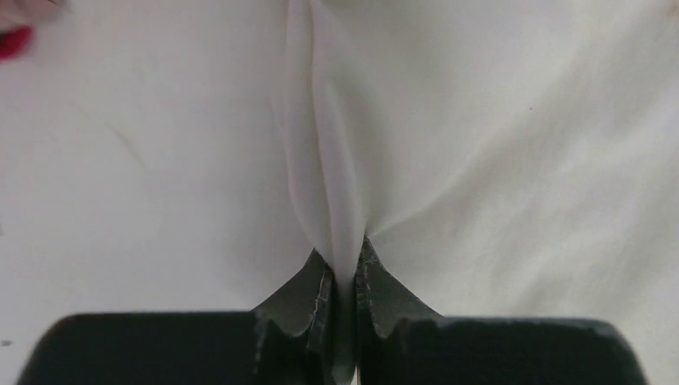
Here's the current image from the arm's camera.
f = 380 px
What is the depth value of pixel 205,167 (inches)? roughly 8.3 in
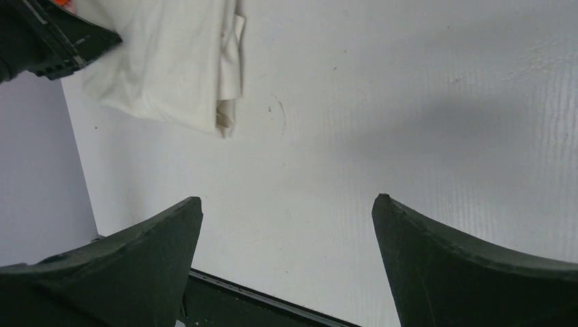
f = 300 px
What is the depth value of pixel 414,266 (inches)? roughly 3.9 in
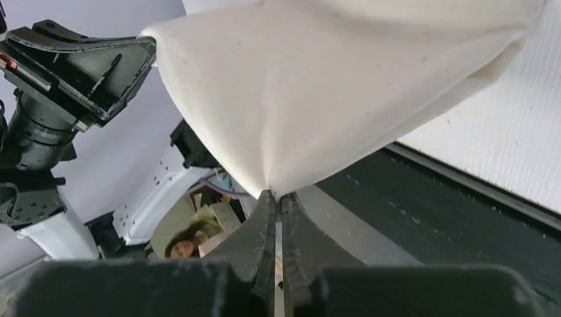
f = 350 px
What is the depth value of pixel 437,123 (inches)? roughly 11.3 in
